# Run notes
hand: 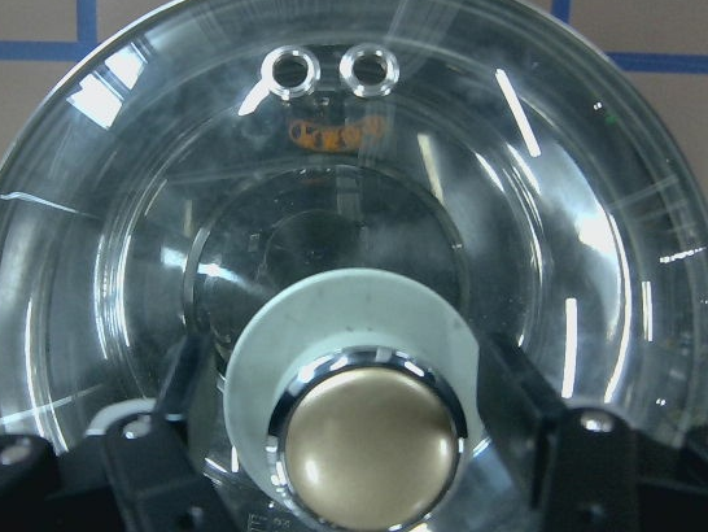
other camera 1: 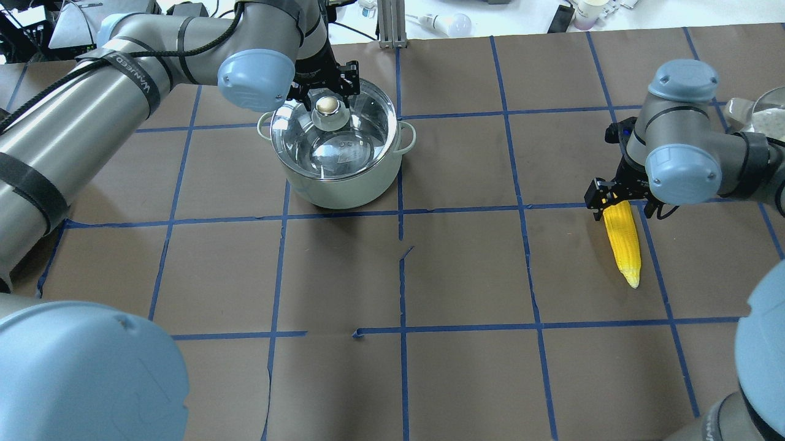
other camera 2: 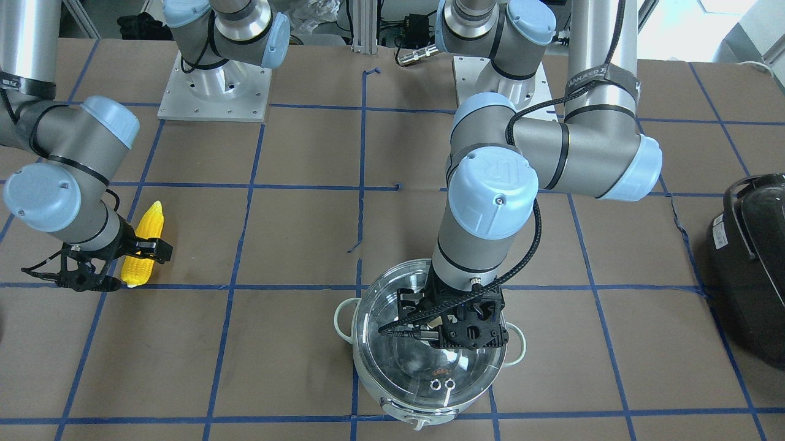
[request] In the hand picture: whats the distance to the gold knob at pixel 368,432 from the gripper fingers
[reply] 29 mm
